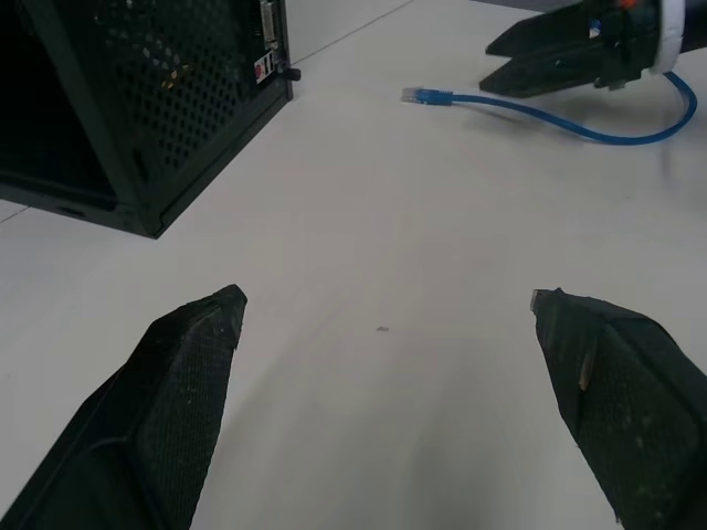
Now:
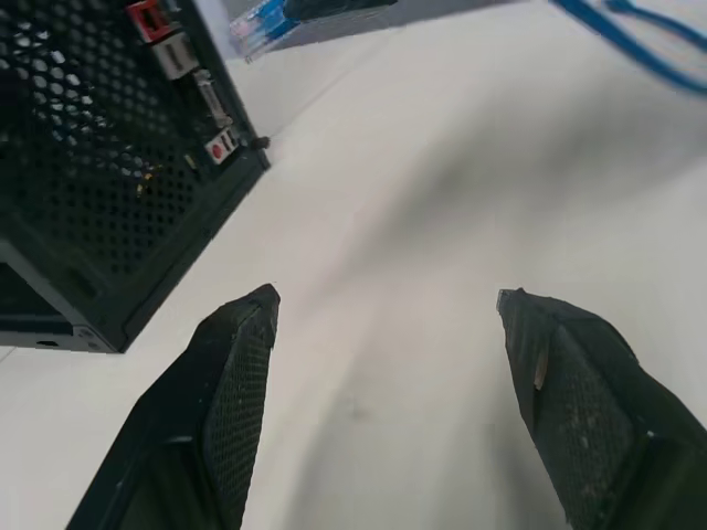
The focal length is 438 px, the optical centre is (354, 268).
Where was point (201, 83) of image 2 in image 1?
[263, 2]
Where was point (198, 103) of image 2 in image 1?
[255, 20]
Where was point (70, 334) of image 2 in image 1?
[108, 209]
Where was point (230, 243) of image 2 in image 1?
[256, 163]
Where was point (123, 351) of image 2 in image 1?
[156, 237]
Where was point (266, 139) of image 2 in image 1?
[298, 72]
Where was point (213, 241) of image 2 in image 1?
[238, 156]
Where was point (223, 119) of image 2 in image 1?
[270, 42]
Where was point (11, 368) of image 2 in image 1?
[28, 226]
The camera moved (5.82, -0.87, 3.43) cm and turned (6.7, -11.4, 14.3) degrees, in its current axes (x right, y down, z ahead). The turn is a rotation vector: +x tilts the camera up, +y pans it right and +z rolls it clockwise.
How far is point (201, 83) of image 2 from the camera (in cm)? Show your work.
Same point in image 1: (263, 2)
Lens distortion: small
Corrected for the turn = (263, 2) rotated by (-6.7, 11.4, -14.3) degrees = (302, 92)
Disparity in x = 302 − 201 = 101 px
Pixels from centre = 302 − 354 = -52 px
Depth = (focal length × move right − pixels from centre × move ahead) ÷ disparity = (438 × 5.82 − (-52) × 3.43) ÷ 101 = (2549.16 − (-178.36)) ÷ 101 = 2727.52 ÷ 101 = 27.0 cm
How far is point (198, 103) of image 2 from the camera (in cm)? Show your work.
Same point in image 1: (255, 20)
Lens distortion: small
Corrected for the turn = (255, 20) rotated by (-6.7, 11.4, -14.3) degrees = (299, 109)
Disparity in x = 299 − 198 = 101 px
Pixels from centre = 299 − 354 = -55 px
Depth = (focal length × move right − pixels from centre × move ahead) ÷ disparity = (438 × 5.82 − (-55) × 3.43) ÷ 101 = (2549.16 − (-188.65)) ÷ 101 = 2737.81 ÷ 101 = 27.1 cm
